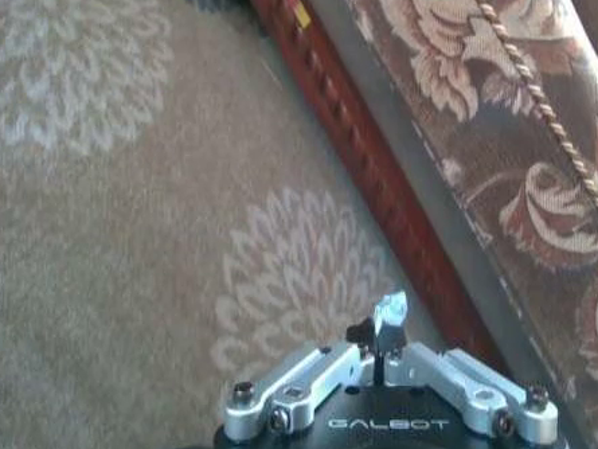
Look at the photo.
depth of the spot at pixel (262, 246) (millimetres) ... 705
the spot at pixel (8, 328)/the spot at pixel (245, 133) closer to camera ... spot at pixel (8, 328)
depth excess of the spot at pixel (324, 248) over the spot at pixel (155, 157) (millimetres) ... 153
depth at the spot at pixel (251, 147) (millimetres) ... 747
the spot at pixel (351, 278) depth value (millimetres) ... 808
